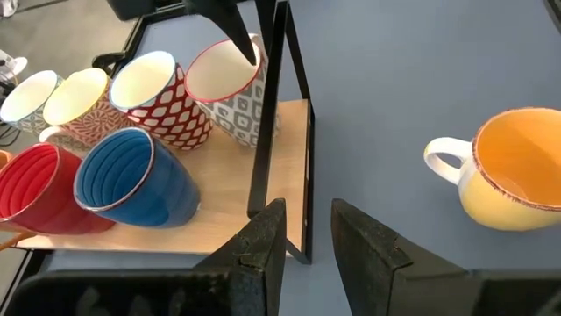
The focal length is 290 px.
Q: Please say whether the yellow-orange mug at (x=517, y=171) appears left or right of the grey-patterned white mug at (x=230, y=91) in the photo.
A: right
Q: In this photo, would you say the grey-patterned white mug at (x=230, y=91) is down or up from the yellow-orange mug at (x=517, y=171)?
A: up
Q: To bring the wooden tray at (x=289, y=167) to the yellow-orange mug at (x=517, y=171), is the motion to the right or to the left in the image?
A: right
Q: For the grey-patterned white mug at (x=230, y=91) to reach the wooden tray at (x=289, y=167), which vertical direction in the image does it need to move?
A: down
